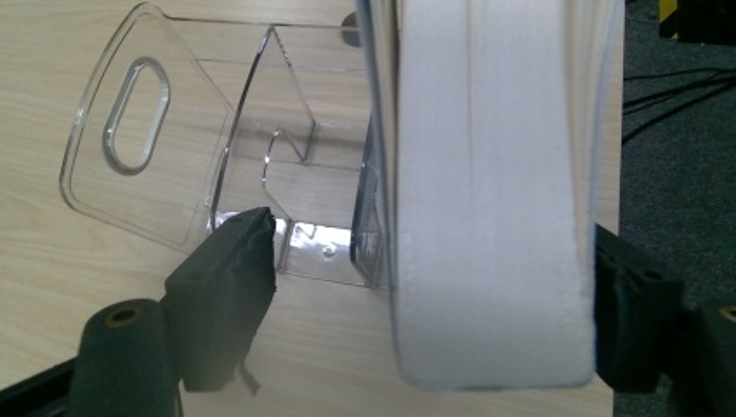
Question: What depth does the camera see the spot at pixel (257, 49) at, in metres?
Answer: 0.261

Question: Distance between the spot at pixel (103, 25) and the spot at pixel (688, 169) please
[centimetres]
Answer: 122.5

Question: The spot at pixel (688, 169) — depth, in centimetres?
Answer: 94.0

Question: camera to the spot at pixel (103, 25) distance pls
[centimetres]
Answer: 42.7

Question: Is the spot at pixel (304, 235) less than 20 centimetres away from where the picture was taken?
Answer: no

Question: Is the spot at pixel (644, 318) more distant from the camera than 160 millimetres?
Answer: no

